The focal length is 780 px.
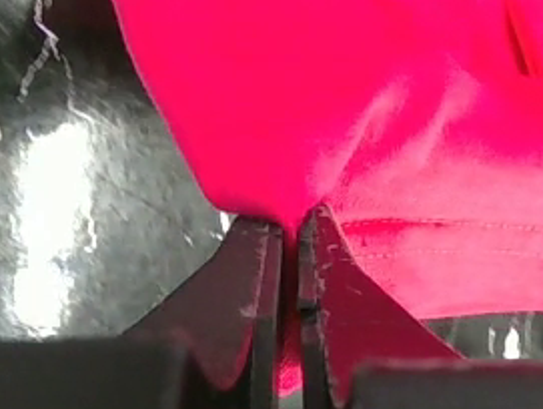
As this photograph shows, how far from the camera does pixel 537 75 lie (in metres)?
0.254

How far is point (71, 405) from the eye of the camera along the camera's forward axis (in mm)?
43

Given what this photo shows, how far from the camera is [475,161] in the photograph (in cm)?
16.6

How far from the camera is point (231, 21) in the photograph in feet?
0.659

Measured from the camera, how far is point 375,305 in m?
0.096

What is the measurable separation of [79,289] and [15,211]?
0.033 meters

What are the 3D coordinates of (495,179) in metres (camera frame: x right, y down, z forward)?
(0.049, -0.006, 0.169)

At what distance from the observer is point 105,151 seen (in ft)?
0.765

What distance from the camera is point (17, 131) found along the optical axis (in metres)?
0.221

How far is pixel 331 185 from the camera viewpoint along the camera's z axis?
5.81 inches

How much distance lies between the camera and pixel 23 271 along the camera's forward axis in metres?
0.236

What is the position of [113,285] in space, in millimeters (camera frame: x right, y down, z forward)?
(-49, 25, 249)

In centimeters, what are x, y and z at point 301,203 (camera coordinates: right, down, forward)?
(0.5, 0.0, 13.9)
